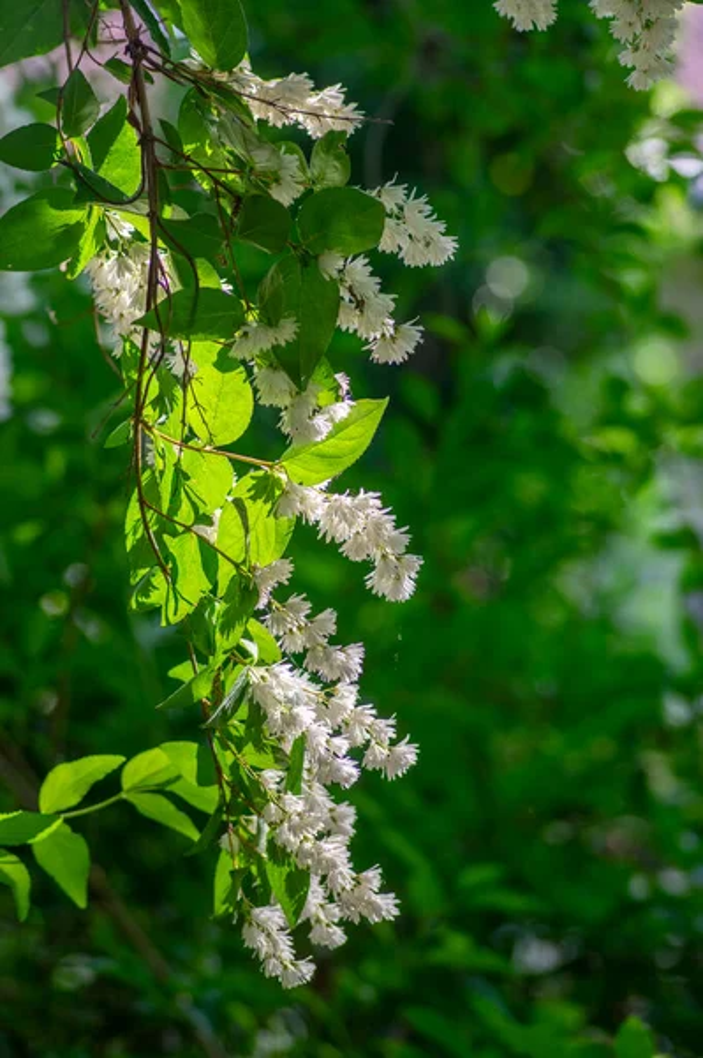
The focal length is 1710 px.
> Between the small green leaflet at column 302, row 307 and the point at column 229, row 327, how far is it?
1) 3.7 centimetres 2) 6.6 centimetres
1)
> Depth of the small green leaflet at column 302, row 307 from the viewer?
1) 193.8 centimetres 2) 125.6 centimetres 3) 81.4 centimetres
3)
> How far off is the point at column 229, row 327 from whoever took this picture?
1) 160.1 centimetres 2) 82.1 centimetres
2)
